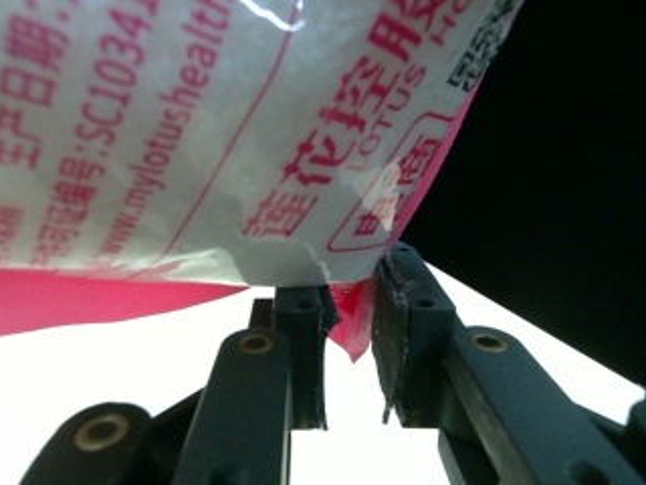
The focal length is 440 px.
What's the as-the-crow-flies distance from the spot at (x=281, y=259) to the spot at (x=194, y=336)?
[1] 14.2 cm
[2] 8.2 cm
[1]
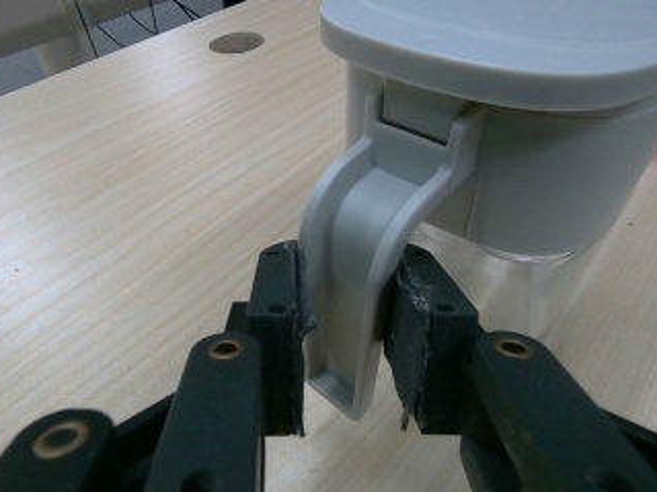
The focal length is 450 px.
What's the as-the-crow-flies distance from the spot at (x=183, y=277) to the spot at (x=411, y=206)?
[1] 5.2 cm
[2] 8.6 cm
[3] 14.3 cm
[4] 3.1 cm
[3]
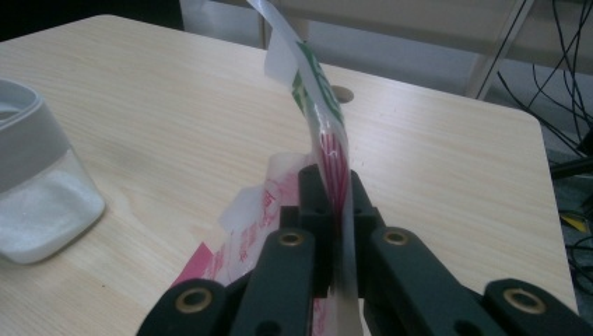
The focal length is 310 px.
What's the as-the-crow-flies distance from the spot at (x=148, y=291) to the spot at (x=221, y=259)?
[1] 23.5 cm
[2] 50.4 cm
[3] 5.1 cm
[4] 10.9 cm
[3]
